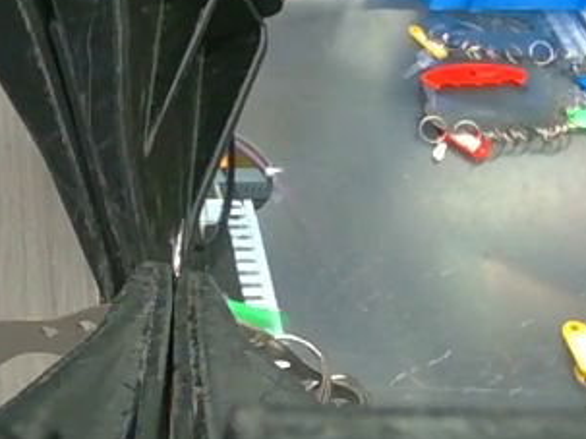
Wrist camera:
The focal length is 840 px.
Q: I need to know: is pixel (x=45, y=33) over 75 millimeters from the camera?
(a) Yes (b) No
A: a
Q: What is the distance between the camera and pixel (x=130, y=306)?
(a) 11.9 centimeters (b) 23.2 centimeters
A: a
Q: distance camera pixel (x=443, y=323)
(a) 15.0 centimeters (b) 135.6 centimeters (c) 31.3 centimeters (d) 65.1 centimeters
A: d
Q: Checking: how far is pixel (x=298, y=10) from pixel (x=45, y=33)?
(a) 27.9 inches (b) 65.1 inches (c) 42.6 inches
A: a
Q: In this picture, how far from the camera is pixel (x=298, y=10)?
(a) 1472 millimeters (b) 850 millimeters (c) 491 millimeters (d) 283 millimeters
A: b
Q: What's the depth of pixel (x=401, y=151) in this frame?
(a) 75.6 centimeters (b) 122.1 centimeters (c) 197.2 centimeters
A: a
